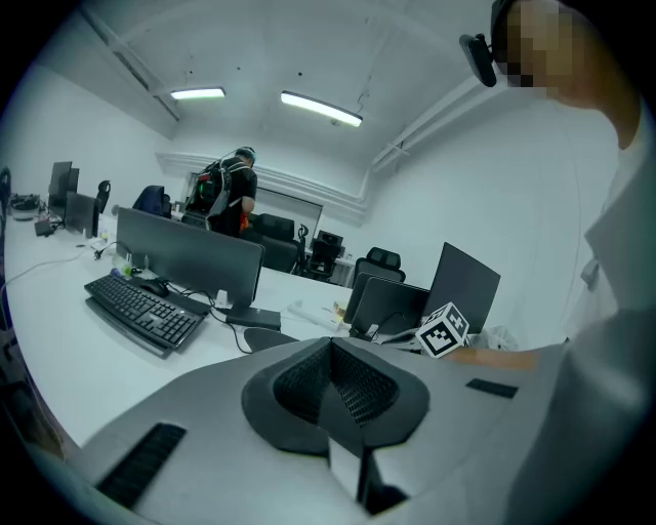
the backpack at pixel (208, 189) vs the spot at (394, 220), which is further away the spot at (394, 220)
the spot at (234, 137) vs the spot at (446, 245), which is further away the spot at (234, 137)
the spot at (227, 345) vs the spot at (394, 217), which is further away the spot at (394, 217)
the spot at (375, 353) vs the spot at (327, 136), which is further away the spot at (327, 136)
